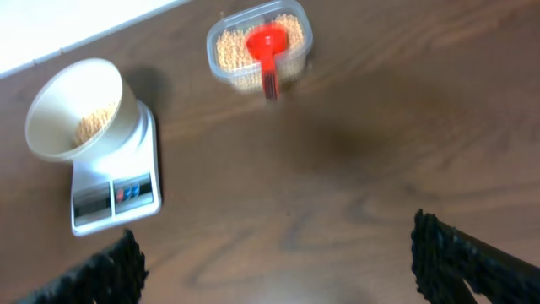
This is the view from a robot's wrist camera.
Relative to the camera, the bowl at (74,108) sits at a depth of 46.8 centimeters.
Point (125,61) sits 57.0 centimeters from the camera.
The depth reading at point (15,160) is 52.7 centimeters.
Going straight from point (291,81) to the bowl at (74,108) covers 37.5 centimeters.
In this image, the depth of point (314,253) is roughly 34.2 centimeters.
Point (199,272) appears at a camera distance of 36.6 centimeters.
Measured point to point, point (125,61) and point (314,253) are 52.9 centimeters apart.
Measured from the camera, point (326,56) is 45.5 centimeters away.
